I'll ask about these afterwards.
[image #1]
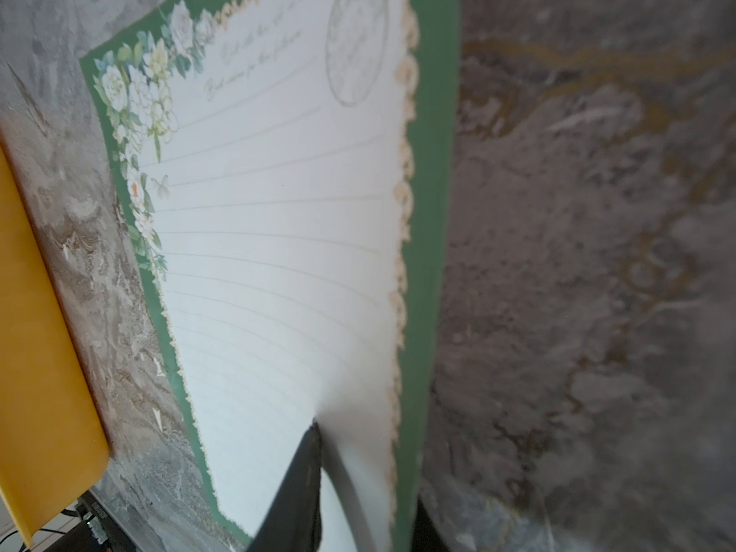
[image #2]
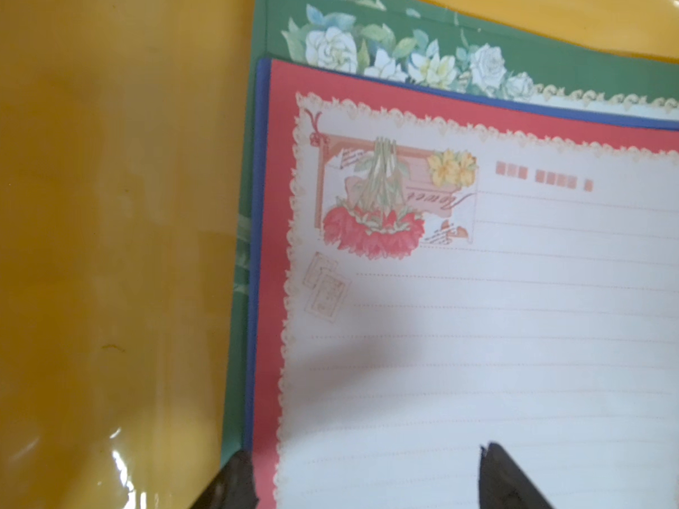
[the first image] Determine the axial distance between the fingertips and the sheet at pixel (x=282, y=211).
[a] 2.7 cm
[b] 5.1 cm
[a]
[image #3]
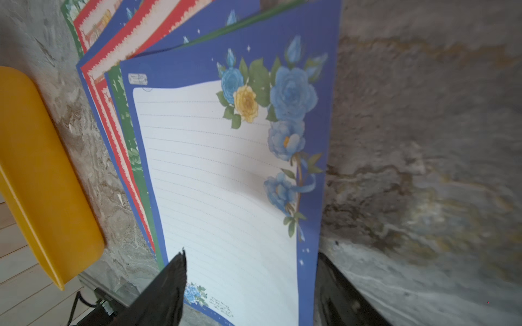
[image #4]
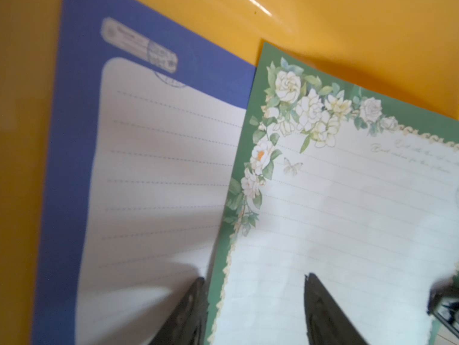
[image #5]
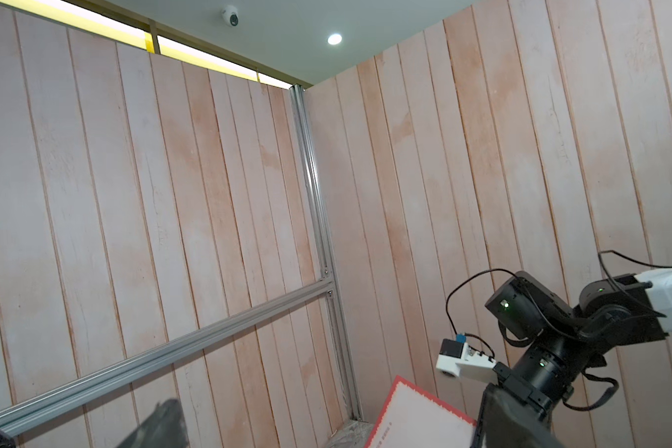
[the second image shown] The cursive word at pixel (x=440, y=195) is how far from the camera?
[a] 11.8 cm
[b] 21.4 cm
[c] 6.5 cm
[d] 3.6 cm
[a]
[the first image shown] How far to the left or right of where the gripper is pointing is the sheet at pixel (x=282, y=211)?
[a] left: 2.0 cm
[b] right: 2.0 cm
[a]
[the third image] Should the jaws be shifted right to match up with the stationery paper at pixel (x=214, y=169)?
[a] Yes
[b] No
[b]
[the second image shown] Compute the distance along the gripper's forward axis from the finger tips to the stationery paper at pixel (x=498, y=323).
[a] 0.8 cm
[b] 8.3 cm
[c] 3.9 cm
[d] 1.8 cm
[c]
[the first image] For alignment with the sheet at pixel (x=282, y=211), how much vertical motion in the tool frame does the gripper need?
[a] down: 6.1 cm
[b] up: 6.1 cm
[b]
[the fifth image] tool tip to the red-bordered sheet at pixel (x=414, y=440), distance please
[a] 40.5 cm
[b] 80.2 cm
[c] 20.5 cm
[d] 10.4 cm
[a]
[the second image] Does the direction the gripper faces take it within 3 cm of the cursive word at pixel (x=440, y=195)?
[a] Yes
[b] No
[b]
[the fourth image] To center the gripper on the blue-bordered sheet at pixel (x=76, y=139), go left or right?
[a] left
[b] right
[a]
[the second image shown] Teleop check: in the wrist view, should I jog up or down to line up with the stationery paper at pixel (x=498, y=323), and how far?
Up: 1.1 cm
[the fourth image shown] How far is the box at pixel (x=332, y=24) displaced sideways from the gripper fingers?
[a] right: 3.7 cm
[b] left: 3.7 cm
[a]
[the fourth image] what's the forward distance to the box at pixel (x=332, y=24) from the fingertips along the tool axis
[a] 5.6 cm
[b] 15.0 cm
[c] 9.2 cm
[a]
